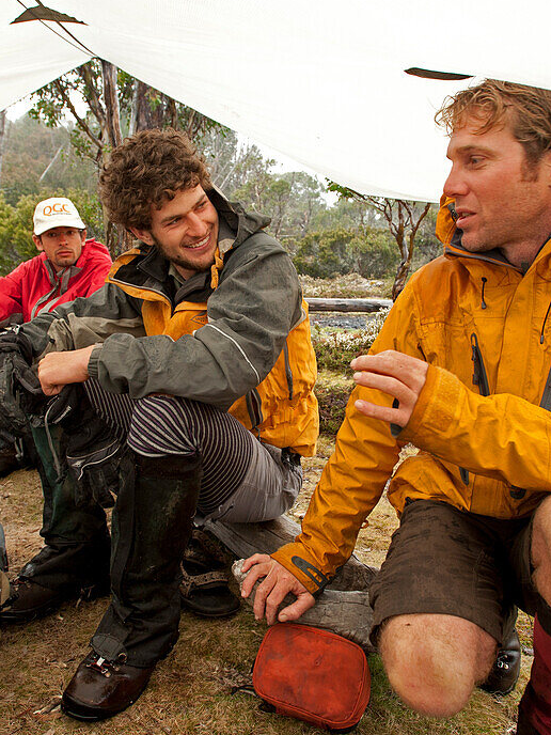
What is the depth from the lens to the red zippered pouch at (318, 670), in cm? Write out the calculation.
Opposite edges: (255, 658), (370, 696)
Physical size across the line of sight ≈ 33.3 cm
Size in pixels = sqrt((370 - 255)^2 + (696 - 658)^2) = 121 px
Focal length ≈ 560 px
Depth = focal length * physical size / size in pixels = 560 * 33.3 / 121 = 154.1 cm
